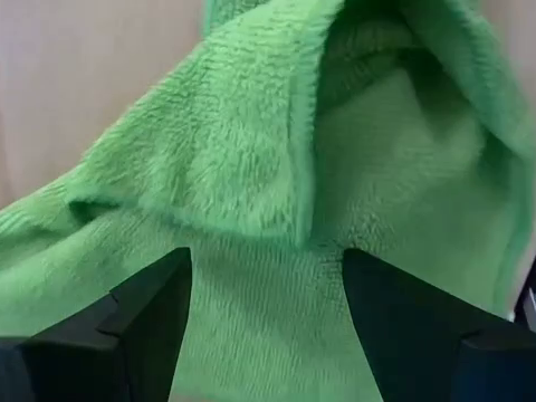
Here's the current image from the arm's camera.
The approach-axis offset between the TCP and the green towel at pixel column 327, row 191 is 21 millimetres.
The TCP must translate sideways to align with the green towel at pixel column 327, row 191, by 20 millimetres right.
